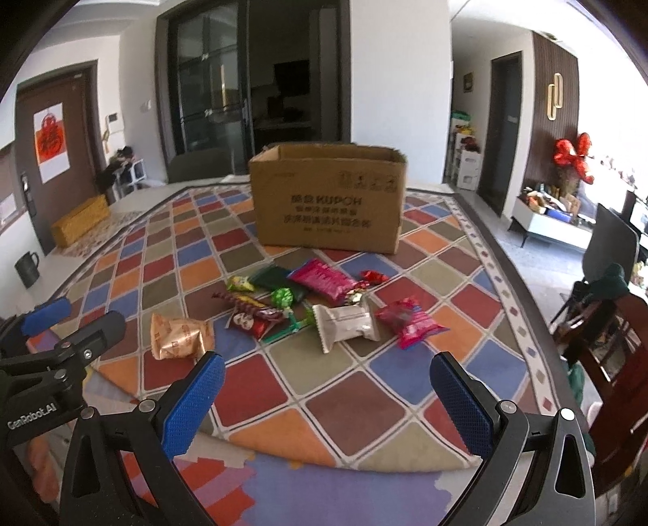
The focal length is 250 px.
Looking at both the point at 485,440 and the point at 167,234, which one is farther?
the point at 167,234

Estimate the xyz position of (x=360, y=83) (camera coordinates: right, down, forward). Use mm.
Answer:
(191, -1137, 1123)

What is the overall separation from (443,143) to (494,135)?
225.2cm

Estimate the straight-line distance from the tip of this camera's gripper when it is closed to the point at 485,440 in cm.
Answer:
9.0

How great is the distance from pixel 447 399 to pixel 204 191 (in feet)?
2.85

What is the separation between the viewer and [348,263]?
0.38 metres

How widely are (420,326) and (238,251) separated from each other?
1.038ft

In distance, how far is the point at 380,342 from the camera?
26.1cm

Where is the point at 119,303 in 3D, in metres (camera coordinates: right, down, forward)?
(-0.345, 0.041, 0.306)

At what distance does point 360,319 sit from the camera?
0.822ft

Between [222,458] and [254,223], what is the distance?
440 millimetres

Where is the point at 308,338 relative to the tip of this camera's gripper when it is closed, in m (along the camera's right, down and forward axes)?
(-0.021, 0.029, 0.138)

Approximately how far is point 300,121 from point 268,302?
3538mm

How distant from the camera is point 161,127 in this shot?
142.6 cm

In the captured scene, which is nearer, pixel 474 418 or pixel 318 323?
pixel 474 418

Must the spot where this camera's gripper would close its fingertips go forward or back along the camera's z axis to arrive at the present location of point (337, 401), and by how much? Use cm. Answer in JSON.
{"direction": "forward", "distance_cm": 7.7}

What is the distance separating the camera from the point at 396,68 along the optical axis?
102.2 centimetres

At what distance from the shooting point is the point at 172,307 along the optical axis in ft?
1.00

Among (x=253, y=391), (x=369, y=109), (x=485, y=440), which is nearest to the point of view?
(x=485, y=440)

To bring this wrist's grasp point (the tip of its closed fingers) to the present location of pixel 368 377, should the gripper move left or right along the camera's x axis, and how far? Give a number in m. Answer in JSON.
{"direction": "right", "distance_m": 0.039}

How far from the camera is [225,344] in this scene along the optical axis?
0.847 feet

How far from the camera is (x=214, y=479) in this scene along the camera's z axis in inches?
5.51

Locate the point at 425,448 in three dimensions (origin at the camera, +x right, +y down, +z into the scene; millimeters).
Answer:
(81, 141, 160)

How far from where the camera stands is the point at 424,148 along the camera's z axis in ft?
4.29

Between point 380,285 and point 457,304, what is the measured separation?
11.1 centimetres

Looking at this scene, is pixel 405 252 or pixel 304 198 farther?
pixel 405 252

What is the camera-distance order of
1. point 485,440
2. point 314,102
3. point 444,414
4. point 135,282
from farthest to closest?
point 314,102
point 135,282
point 444,414
point 485,440
